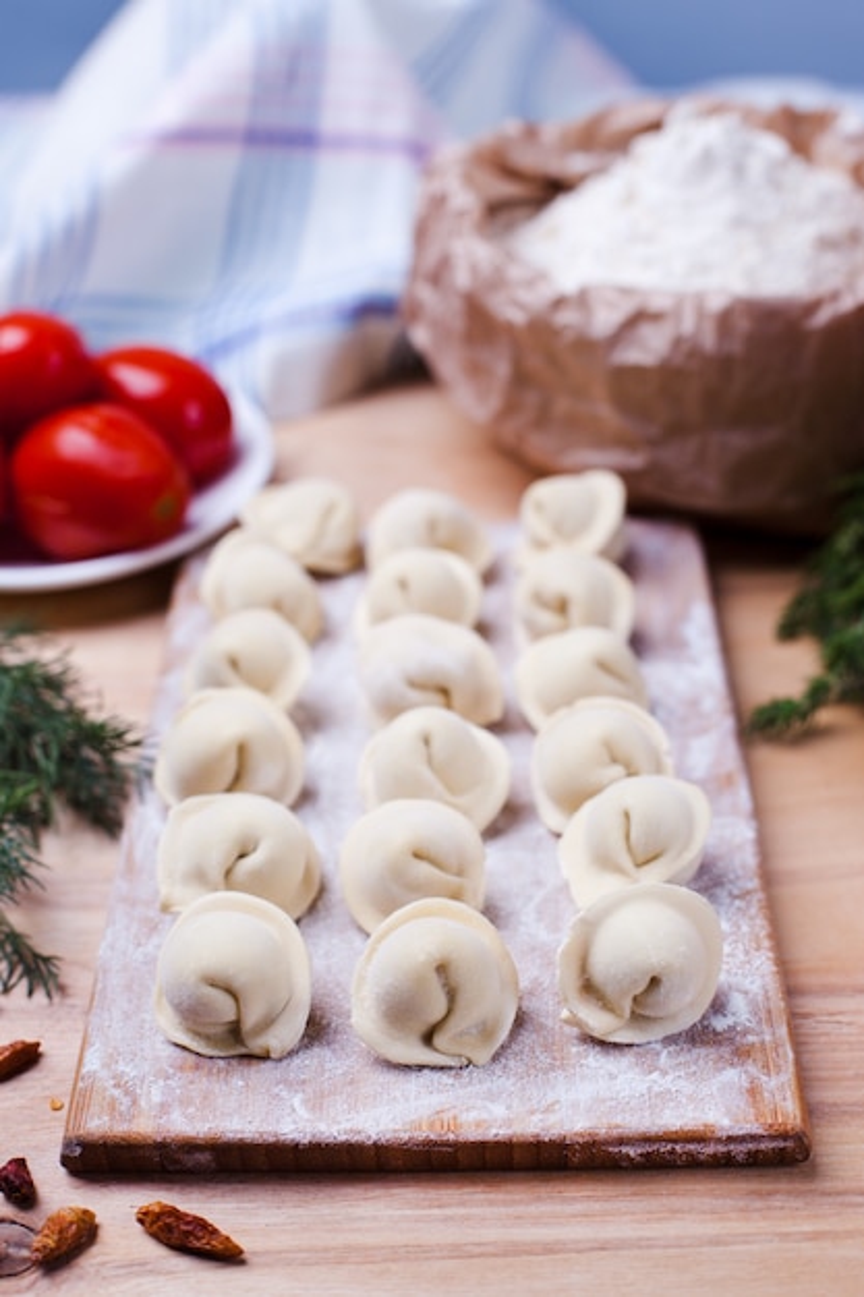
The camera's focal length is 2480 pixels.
In the real world, the longest dimension of the dark dried spice at (187, 1231) is about 2.7 centimetres.
The true width of the dark dried spice at (187, 1231) is 0.9 centimetres.
A gripper closing on the red tomato at (96, 483) needs an opening of about 6.0 centimetres.
From the lens, the wooden cutting board is about 66.5 centimetres away.
A gripper closing on the raw dumpling at (436, 987) needs an opening of about 4.1 centimetres.
Width-wise, the wooden cutting board comes in at 18.3 centimetres.
